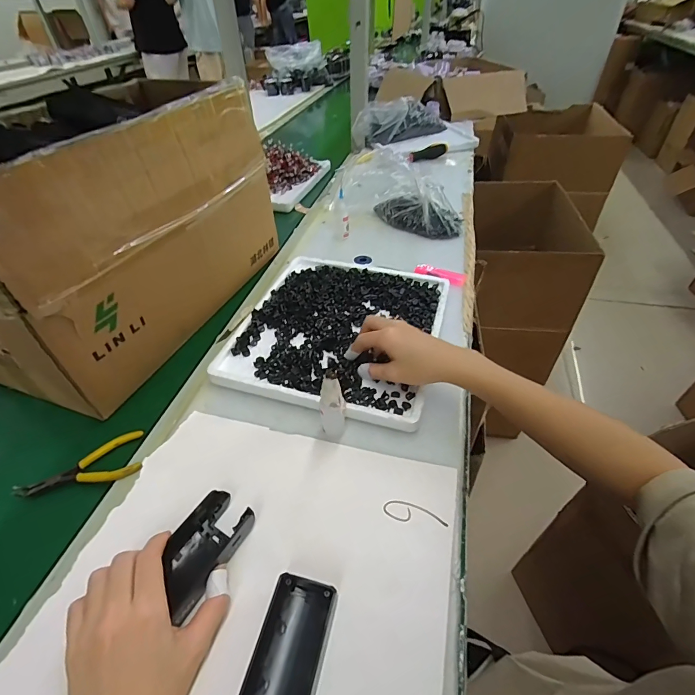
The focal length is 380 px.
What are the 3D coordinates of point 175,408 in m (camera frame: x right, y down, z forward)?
(-0.198, 0.070, 0.437)

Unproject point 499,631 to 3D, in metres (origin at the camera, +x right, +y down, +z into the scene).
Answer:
(0.354, 0.663, 0.885)

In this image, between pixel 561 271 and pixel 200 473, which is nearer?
pixel 200 473

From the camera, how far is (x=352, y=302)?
538 mm

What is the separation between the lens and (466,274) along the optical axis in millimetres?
618

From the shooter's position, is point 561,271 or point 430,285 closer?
point 430,285

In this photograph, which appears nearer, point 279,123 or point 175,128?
point 175,128

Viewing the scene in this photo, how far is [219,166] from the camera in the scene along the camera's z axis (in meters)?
0.493

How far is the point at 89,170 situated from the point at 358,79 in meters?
0.851

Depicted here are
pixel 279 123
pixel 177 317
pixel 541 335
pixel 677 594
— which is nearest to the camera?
pixel 677 594

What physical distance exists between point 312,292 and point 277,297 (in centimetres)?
5.2

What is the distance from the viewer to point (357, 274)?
0.583 meters

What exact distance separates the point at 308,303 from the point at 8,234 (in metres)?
0.316

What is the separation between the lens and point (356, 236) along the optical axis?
0.715m

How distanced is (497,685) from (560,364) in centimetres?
121.1

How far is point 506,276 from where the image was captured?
37.37 inches

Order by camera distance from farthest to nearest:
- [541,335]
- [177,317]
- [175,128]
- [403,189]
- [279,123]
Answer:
[279,123], [541,335], [403,189], [177,317], [175,128]

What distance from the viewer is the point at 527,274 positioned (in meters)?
0.907

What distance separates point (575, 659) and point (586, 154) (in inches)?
61.36

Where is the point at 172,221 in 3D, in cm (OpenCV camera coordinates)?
(-20.2, -14.6, 43.9)

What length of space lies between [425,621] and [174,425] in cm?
30.6

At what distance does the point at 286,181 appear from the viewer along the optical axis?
88.9cm

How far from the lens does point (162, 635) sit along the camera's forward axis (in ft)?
0.816
